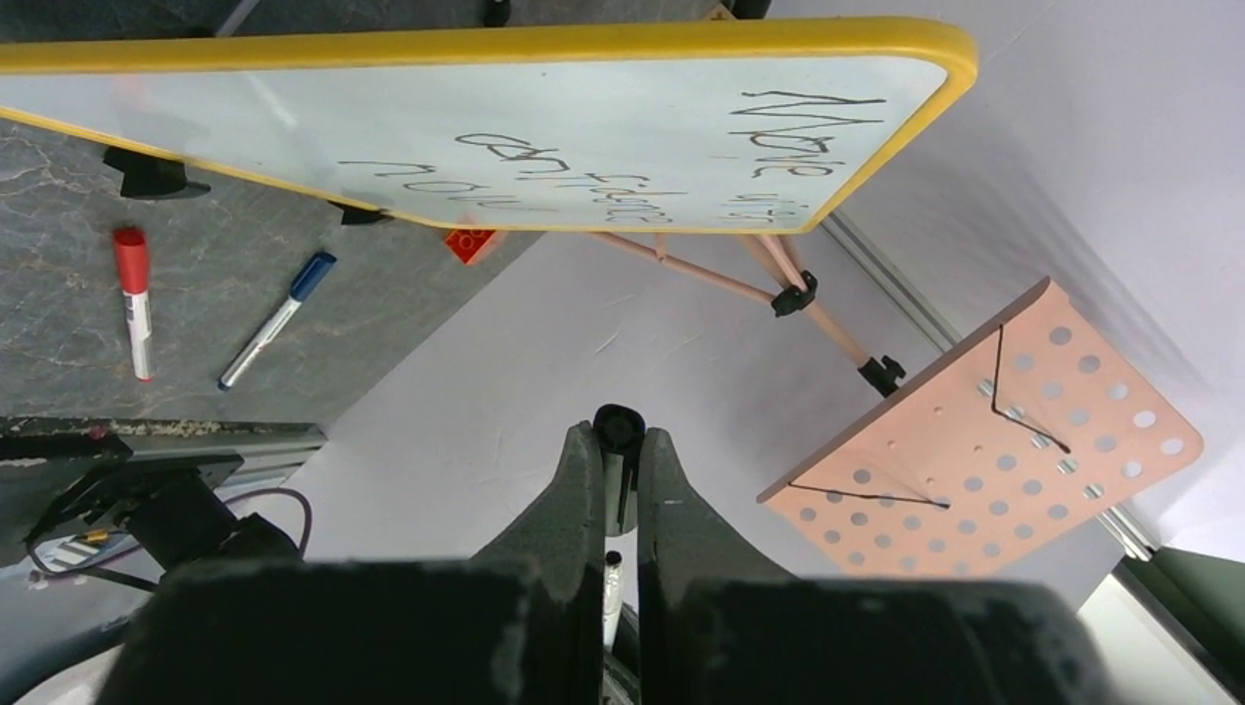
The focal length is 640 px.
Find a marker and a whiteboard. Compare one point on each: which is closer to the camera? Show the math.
Marker: pixel (322, 260), depth ≈ 44.6 cm
Whiteboard: pixel (711, 143), depth ≈ 20.9 cm
Depths: 20.9 < 44.6
Answer: whiteboard
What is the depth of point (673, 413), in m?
0.873
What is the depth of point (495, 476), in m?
0.852
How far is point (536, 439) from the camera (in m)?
0.859
